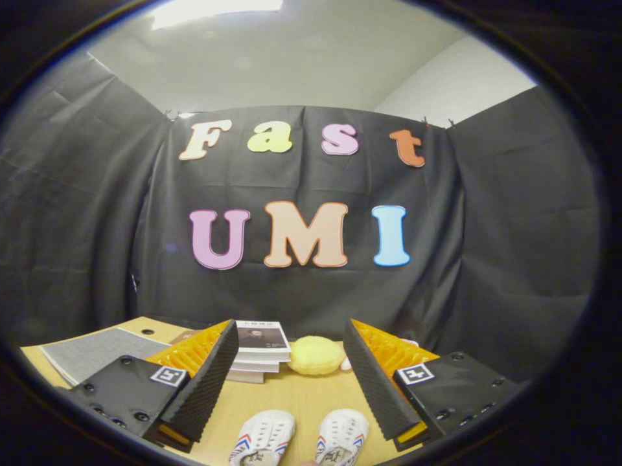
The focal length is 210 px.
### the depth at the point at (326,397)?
36.4 centimeters

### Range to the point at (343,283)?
92.1 centimeters

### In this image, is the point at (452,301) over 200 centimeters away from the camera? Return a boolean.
false

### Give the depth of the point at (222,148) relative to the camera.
101.8 centimeters

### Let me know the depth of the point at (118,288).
67.9 centimeters

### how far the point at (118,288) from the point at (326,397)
104.5 centimeters

